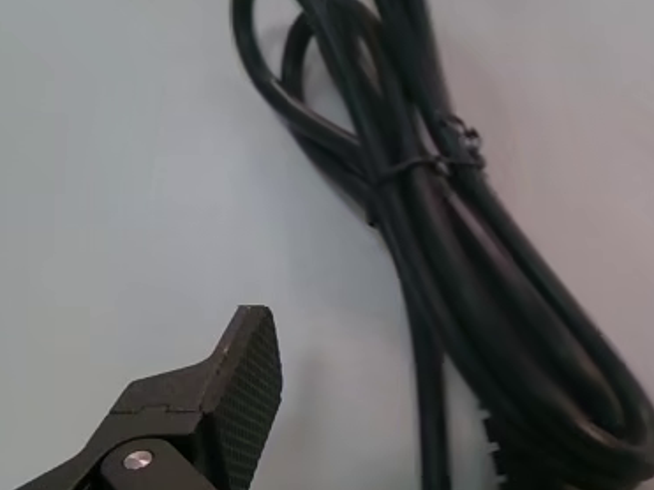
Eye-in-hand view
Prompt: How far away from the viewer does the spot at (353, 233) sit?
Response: 19.7 cm

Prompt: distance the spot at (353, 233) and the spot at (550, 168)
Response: 5.2 cm

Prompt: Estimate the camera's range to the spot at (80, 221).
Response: 22.8 cm

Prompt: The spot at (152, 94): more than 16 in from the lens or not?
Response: No

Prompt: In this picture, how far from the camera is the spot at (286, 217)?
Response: 20.6 cm

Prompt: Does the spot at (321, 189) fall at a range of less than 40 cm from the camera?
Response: Yes

